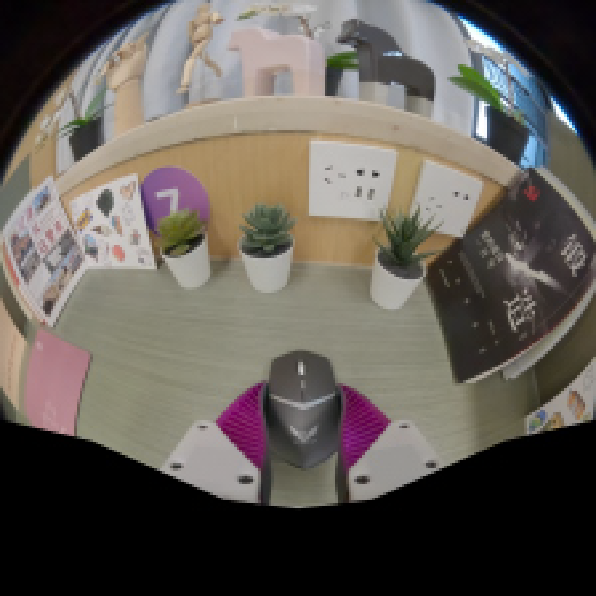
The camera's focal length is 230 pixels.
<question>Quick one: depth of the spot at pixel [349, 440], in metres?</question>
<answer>approx. 0.084 m</answer>
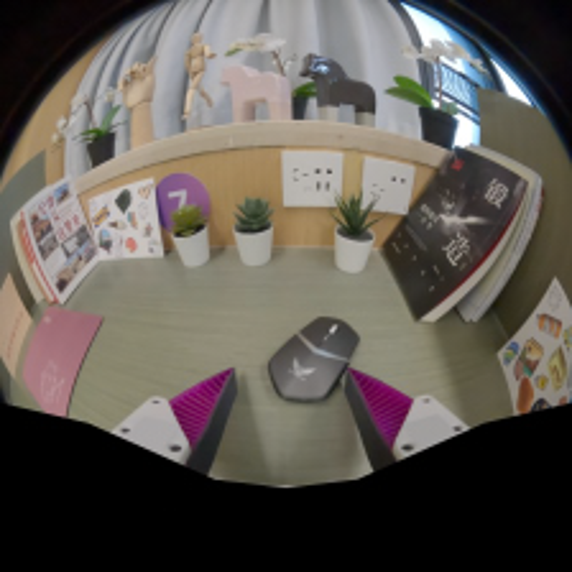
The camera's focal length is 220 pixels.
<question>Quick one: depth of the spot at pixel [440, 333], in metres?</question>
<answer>approx. 0.229 m</answer>
